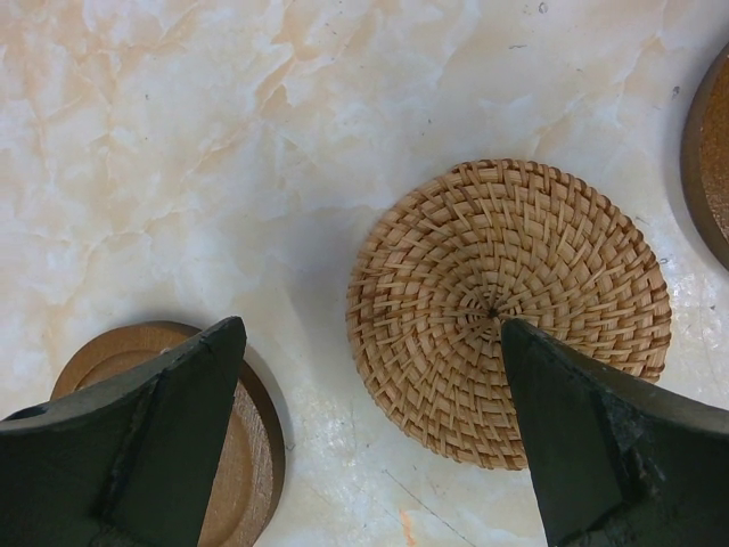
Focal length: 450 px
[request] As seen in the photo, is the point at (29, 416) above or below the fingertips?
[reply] Below.
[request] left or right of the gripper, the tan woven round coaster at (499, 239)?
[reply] Right.
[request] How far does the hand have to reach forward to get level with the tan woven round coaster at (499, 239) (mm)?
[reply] 25 millimeters.
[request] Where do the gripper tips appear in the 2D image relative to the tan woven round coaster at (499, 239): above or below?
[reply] Below.
